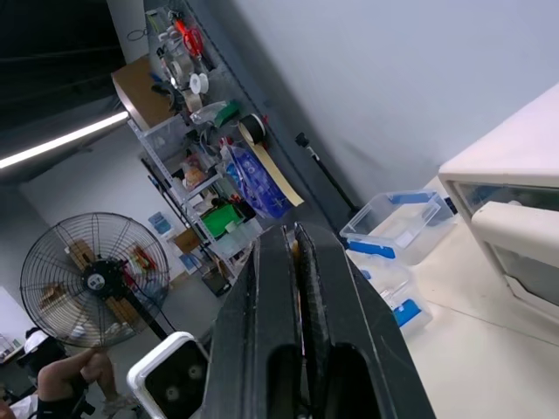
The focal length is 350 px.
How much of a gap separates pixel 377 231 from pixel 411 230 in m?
0.184

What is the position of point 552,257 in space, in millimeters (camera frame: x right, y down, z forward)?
(170, 30, 208)

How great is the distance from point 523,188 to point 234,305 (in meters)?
0.278

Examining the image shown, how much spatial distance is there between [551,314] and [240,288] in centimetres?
39.1

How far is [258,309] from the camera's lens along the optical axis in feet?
0.203

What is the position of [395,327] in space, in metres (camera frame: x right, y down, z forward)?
(0.022, 0.022, 0.063)

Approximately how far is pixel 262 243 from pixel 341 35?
36.63 inches

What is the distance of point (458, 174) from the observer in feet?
1.052

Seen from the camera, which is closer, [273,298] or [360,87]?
[273,298]

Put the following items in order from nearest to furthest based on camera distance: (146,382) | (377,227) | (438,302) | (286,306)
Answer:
(286,306), (146,382), (438,302), (377,227)

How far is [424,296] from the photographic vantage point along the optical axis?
1.665 ft

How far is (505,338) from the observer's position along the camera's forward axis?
365 mm

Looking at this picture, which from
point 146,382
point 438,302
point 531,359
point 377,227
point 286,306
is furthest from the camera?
point 377,227

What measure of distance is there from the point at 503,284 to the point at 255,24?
1.090 m

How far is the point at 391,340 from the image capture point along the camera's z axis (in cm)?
6.1

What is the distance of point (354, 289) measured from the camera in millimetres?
68

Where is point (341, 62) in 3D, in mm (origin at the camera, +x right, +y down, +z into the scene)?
(183, -397, 931)

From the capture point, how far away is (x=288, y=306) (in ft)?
0.207

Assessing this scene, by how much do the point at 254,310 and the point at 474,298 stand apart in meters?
0.471

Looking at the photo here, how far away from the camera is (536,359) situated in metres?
0.324

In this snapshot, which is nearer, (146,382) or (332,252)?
(332,252)

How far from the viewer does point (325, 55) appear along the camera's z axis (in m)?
0.966
